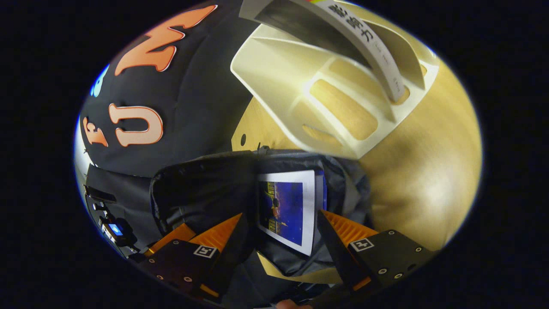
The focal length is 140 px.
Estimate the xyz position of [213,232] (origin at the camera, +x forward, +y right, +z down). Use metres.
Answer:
(0.098, -0.056, 0.076)

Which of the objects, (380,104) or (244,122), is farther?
(244,122)

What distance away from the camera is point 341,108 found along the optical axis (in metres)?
0.22

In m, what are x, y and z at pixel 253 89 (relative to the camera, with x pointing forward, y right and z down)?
(0.160, -0.029, -0.102)

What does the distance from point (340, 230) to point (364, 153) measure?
0.16m

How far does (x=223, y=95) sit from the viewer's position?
470 millimetres

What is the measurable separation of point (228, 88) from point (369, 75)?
478 mm

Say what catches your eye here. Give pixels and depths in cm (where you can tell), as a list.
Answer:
- white bookshelf (295, 90): 27.2 cm
- blue-covered book (287, 210)

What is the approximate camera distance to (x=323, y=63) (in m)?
0.22

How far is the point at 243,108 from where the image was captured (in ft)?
1.86

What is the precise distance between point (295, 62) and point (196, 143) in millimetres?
629

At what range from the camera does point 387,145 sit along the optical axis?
0.17 meters

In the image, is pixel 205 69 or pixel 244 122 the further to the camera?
pixel 244 122

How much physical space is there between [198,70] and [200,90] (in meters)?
0.10

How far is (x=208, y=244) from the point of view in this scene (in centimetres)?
7.6

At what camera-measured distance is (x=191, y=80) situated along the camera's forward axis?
1.127 feet

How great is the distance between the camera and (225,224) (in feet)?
0.39
